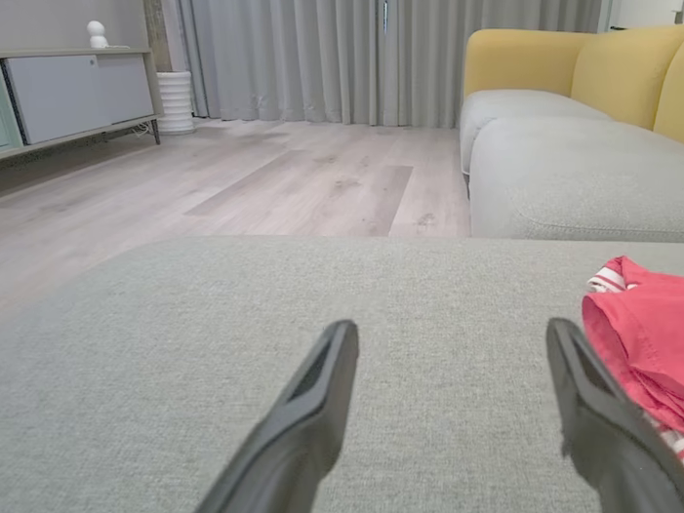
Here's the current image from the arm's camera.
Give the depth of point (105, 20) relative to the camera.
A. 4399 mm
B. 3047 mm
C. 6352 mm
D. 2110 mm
B. 3047 mm
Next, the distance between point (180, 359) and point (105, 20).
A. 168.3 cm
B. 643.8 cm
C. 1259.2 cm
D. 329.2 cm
D. 329.2 cm
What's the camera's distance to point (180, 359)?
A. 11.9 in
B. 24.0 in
A. 11.9 in
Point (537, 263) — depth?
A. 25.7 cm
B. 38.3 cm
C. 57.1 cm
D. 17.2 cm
B. 38.3 cm
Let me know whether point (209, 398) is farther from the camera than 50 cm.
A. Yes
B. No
B. No
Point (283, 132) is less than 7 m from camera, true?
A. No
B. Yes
B. Yes
